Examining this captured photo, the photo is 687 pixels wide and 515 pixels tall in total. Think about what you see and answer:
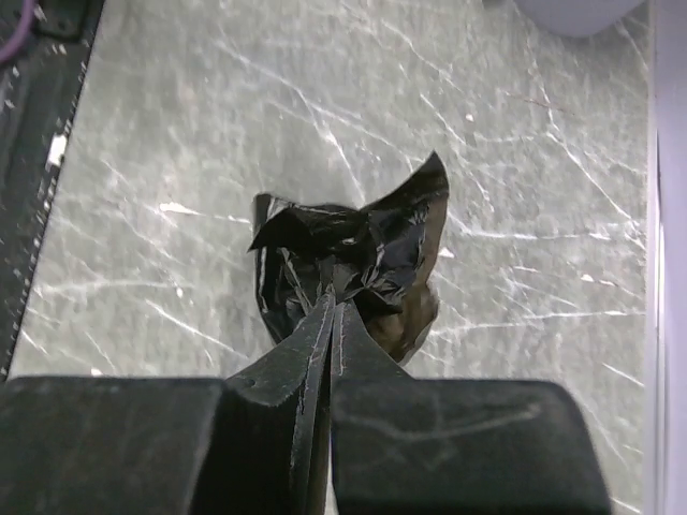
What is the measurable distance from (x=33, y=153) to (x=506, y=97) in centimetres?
54.2

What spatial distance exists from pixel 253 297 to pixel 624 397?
1.545ft

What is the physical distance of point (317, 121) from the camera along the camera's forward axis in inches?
19.08

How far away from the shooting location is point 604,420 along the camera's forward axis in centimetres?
51.4

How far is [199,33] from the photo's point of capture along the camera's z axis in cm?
46.9

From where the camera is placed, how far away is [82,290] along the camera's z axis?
409mm

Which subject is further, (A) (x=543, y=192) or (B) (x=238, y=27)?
(A) (x=543, y=192)

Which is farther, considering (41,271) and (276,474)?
(41,271)

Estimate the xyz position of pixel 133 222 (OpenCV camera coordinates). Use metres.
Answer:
(-0.222, -0.033, 0.428)

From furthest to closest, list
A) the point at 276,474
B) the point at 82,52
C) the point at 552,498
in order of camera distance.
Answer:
the point at 82,52
the point at 276,474
the point at 552,498

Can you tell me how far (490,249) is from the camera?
510 mm

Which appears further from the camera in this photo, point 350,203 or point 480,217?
point 480,217

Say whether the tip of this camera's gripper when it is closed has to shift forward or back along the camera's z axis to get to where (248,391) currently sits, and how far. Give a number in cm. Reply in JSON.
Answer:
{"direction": "back", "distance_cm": 7.8}

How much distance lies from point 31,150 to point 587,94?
672mm

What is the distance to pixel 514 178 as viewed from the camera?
0.531 meters

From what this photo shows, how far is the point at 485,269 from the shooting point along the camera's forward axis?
0.505 m

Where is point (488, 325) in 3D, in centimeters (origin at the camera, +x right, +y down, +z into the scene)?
(16.2, 8.3, 49.7)

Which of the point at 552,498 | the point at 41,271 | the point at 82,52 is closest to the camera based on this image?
the point at 552,498

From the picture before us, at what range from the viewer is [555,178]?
0.545m

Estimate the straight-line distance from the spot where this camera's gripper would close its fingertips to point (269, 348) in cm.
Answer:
31.1

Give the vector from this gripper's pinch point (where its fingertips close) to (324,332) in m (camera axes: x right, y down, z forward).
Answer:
(-0.002, 0.001, -0.040)

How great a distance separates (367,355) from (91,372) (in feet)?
1.341

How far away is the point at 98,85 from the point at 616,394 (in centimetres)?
69.8

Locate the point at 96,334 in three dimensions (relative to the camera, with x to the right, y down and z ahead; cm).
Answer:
(-24.8, 7.7, 40.7)

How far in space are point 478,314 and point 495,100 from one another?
27.6 cm

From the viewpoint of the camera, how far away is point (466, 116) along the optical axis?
528 mm

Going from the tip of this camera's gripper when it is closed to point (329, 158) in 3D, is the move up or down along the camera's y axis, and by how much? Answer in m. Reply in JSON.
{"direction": "up", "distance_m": 0.129}
